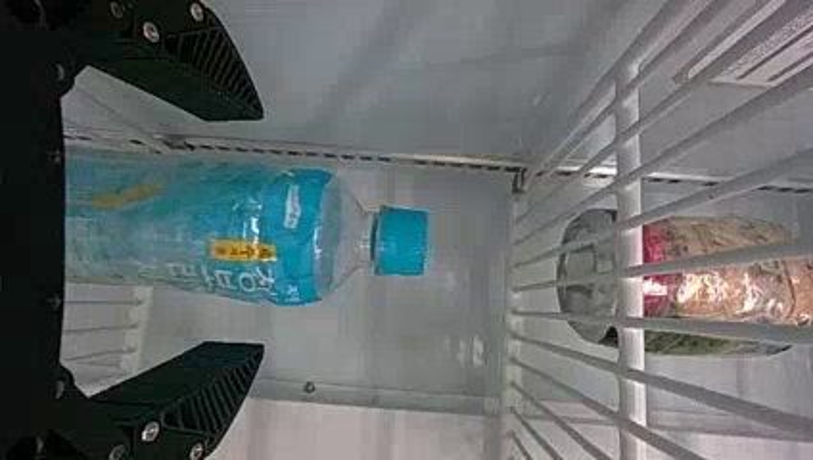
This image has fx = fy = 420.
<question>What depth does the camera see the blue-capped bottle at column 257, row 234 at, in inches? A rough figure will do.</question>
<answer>Approximately 6 in.</answer>
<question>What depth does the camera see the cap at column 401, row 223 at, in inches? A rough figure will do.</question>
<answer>Approximately 7 in.</answer>
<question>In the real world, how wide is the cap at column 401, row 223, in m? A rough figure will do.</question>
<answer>My estimate is 0.02 m.</answer>
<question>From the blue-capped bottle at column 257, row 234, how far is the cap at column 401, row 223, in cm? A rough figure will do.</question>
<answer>6 cm</answer>
